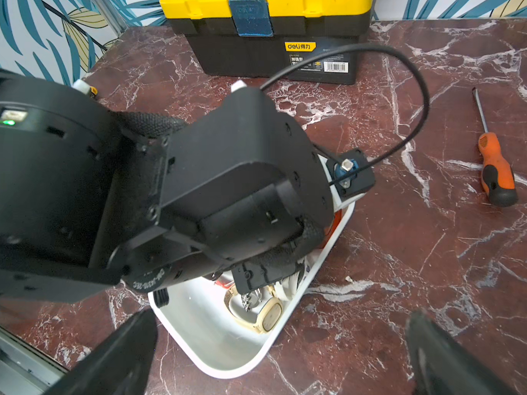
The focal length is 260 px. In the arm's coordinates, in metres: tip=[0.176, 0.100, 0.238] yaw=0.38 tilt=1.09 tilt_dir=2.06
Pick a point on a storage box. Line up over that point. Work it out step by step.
Storage box: pixel (260, 8)
Going straight down, the gripper lands at: (317, 356)
Error right in the picture ≈ -0.042 m
Error up in the picture ≈ 0.405 m
Picture right, in the arm's axes = (cos(yaw), sin(yaw)) = (cos(0.38), sin(0.38)) = (0.929, 0.371)
Picture up, in the arm's axes = (-sin(yaw), cos(yaw)) = (-0.371, 0.929)
Move = error right · picture right + error up · picture up = -0.042 · (0.929, 0.371) + 0.405 · (-0.371, 0.929) = (-0.189, 0.361) m
Target = tip + move = (0.176, 0.100) + (-0.189, 0.361) = (-0.013, 0.461) m
Distance to move = √((-0.189)² + 0.361²) = 0.407 m
Lined up before the move (within 0.02 m)? 0.407 ≥ 0.02, so no
